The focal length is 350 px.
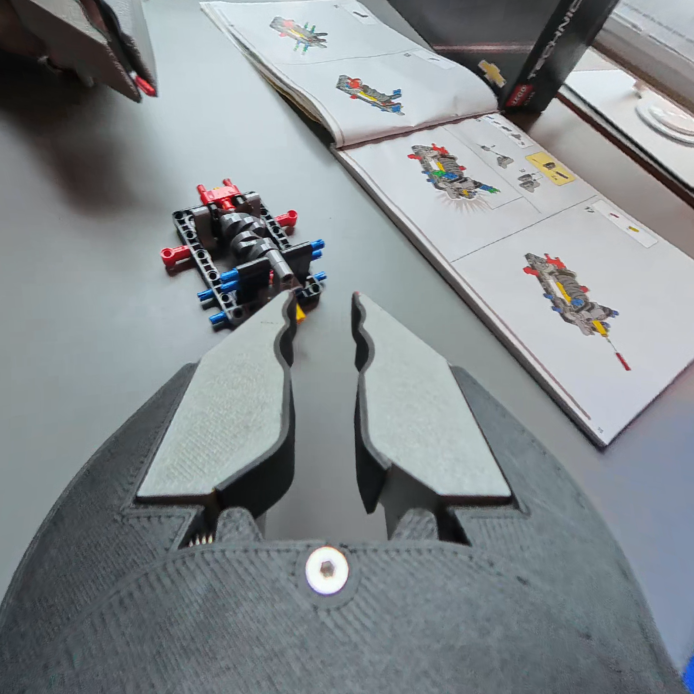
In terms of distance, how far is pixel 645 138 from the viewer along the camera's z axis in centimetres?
38.3

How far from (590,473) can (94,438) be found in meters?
0.24

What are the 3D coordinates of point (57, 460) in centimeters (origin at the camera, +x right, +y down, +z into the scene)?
(-12.2, 4.7, 14.2)

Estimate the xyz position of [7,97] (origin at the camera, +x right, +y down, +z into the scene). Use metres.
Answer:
(-0.246, -0.181, 0.229)

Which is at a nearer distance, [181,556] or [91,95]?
[181,556]

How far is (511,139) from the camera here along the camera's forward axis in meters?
0.33

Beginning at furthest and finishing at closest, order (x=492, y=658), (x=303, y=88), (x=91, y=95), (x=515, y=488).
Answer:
(x=303, y=88), (x=91, y=95), (x=515, y=488), (x=492, y=658)

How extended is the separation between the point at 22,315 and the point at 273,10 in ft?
1.38

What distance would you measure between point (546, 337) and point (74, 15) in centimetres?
30.8

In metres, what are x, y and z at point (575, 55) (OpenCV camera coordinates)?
(0.210, -0.271, 0.325)

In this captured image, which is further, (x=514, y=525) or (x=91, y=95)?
(x=91, y=95)

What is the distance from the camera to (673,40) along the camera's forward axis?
30.3 centimetres

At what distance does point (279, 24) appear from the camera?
1.161 ft

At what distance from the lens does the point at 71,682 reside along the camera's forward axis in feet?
0.13

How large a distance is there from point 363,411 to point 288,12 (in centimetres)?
49.4

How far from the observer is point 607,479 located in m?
0.19

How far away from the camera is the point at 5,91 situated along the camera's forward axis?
231 millimetres

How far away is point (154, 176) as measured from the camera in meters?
0.22

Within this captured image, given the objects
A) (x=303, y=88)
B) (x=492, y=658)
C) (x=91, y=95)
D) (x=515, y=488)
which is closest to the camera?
(x=492, y=658)

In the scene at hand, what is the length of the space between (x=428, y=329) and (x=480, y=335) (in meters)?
0.03

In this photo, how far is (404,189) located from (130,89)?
0.18m

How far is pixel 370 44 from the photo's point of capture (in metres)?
0.37

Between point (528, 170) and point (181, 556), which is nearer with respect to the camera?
point (181, 556)
